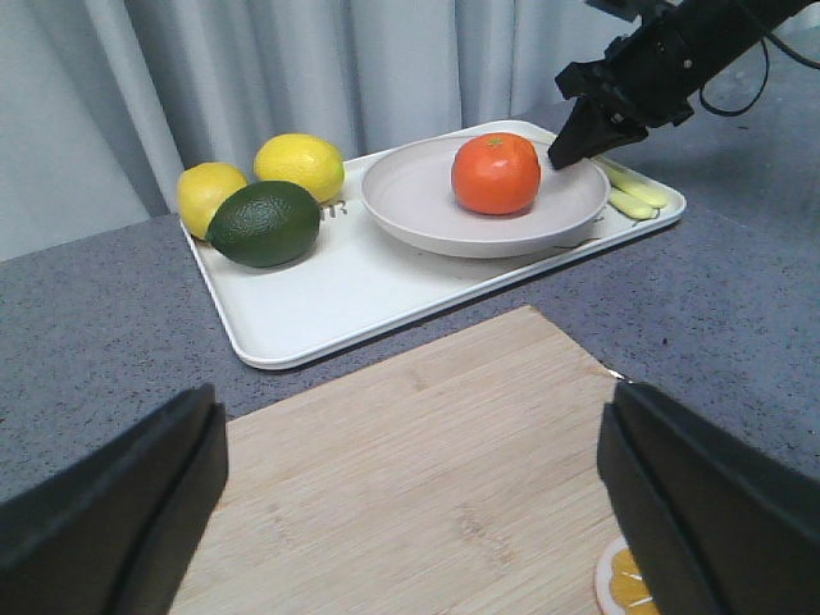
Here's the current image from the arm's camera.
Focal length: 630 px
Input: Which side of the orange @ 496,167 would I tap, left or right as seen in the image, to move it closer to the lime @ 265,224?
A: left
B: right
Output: B: right
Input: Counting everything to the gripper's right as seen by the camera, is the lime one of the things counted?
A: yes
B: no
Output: B: no
